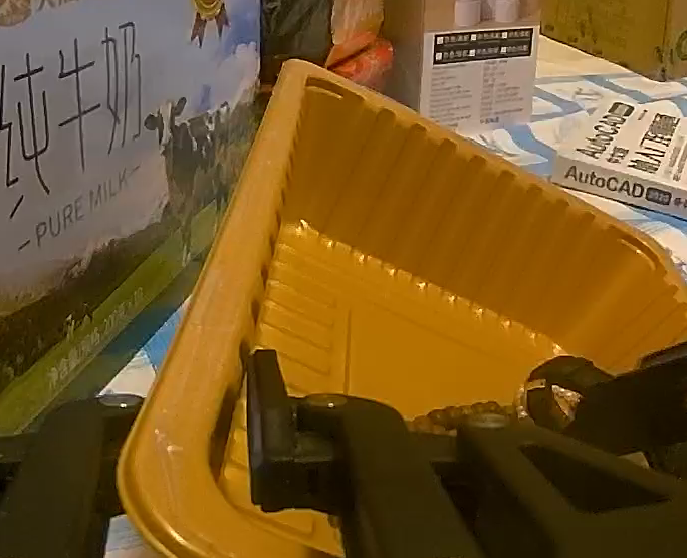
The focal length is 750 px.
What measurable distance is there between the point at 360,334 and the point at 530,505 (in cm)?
21.5

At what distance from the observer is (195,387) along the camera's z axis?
12.5cm

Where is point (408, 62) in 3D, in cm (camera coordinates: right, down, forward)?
(5.4, -17.1, 58.0)

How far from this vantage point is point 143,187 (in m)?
0.312

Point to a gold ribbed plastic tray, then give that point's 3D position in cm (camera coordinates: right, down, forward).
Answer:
[448, 239], at (4.9, -1.8, 34.8)

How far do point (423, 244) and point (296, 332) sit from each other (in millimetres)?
102

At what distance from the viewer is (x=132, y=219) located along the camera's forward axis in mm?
309

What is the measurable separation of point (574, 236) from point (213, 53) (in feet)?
0.652

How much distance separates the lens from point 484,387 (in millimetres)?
303

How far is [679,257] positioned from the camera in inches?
17.72

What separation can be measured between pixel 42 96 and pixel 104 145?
4.7 cm

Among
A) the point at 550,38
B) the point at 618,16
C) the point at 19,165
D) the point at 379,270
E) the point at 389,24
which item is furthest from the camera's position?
the point at 550,38

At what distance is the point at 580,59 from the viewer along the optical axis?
0.926 m

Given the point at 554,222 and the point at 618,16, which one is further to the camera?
the point at 618,16

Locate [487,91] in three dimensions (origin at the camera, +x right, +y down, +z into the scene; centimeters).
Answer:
(12.6, -15.6, 61.8)

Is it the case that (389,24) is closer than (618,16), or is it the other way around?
(389,24)

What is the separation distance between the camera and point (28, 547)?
0.062 metres

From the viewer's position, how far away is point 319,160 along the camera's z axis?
328 mm
